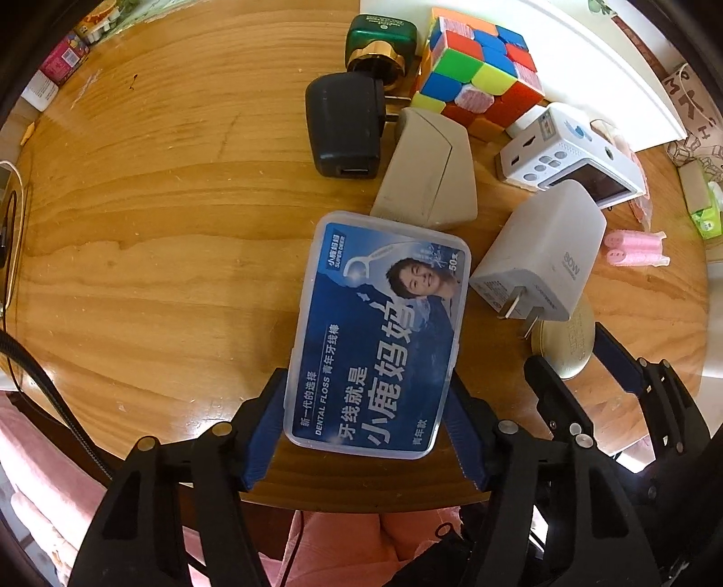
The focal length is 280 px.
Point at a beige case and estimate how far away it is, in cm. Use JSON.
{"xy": [427, 174], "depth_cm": 10.5}
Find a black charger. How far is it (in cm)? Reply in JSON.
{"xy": [346, 124], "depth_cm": 10.3}
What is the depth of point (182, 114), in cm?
11.7
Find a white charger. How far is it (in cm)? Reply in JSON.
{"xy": [542, 258], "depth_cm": 8.1}
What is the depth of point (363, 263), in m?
0.10
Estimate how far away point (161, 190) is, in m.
0.12
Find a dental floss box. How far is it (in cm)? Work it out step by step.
Location: (377, 334)
Endpoints: (297, 324), (457, 352)
Apparent size = √((457 − 297)² + (352 − 324)²) = 162 px
Actual size ≈ 5.8 cm
Depth = focal length × actual size ÷ apparent size = 280 × 5.8 ÷ 162 = 10.0 cm
